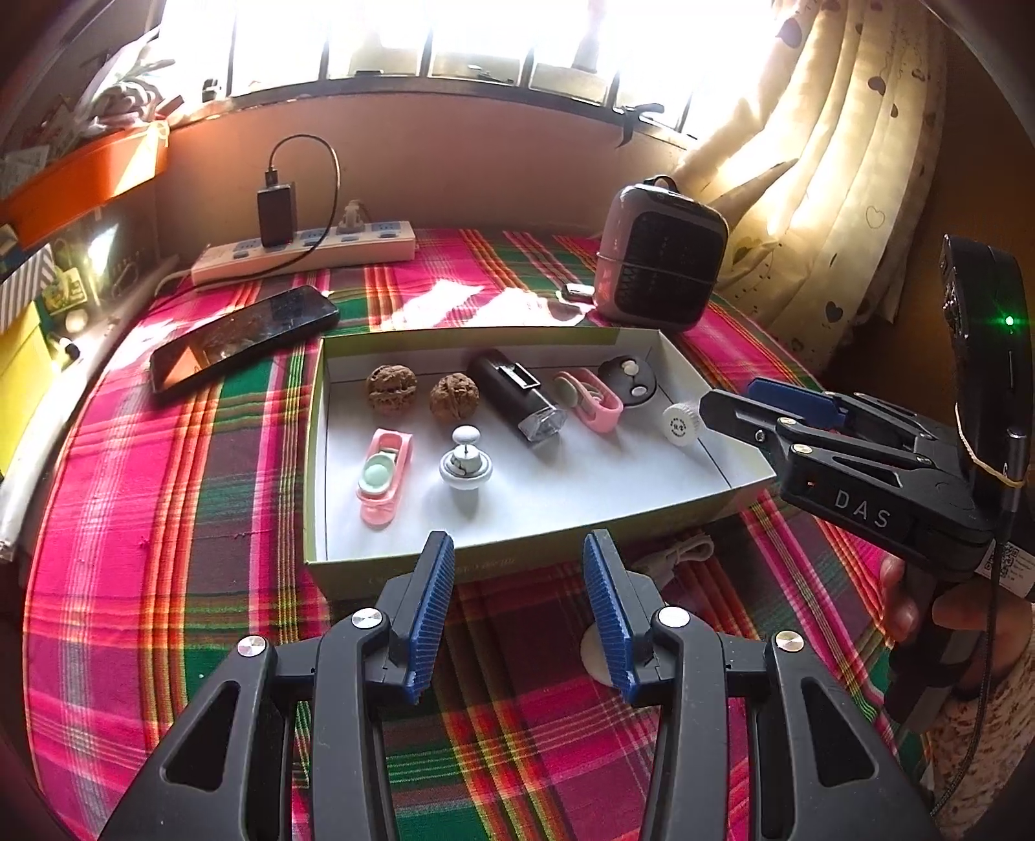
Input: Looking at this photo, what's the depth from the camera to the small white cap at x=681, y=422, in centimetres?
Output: 23.7 centimetres
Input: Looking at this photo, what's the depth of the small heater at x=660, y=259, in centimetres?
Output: 30.3 centimetres
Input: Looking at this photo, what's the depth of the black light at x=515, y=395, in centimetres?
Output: 22.3 centimetres
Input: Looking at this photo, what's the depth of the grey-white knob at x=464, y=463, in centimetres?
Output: 18.6 centimetres
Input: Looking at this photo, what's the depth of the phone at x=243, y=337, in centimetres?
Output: 23.7 centimetres
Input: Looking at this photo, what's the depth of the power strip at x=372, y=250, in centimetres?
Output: 36.0 centimetres
